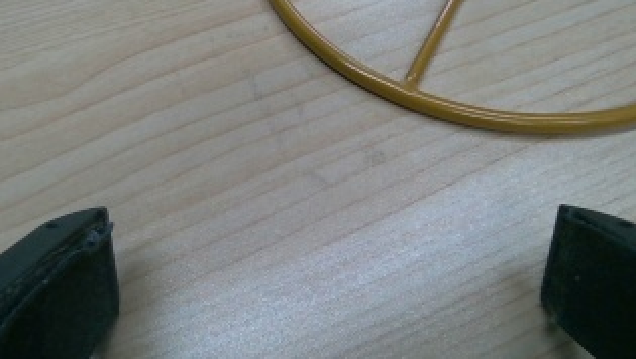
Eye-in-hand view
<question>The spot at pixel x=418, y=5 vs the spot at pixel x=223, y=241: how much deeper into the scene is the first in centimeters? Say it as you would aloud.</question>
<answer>Five centimetres.</answer>
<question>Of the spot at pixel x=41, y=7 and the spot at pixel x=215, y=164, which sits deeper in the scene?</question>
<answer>The spot at pixel x=41, y=7.</answer>
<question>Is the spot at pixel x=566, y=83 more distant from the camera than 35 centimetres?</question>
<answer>Nope.</answer>
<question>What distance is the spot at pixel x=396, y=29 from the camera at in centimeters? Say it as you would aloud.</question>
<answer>Sixteen centimetres.</answer>
